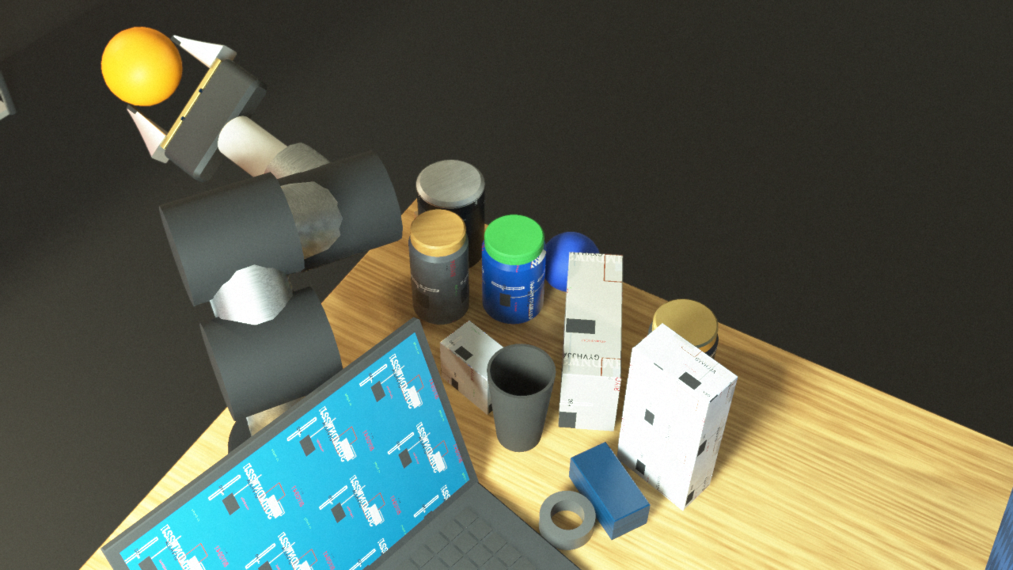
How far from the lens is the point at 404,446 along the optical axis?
1057 mm

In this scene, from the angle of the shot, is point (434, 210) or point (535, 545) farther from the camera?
point (434, 210)

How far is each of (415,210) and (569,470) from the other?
0.41 m

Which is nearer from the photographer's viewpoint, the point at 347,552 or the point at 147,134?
the point at 347,552

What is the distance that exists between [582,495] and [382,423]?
0.704 ft

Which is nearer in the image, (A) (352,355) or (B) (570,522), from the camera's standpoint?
(B) (570,522)

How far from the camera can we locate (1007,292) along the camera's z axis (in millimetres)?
2356

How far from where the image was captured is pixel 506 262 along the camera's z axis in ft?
3.96

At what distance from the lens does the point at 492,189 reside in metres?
2.54

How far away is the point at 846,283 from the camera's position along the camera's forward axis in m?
2.37

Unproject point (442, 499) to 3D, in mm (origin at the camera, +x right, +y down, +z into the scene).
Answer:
(-61, 201, 1107)

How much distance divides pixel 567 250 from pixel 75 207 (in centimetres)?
156.2

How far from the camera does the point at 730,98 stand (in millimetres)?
2750

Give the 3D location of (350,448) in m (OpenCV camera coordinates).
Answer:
(-0.134, 0.141, 1.015)

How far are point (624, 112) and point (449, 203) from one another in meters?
1.53

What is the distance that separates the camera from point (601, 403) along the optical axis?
3.792 feet

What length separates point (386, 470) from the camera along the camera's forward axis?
105.0cm
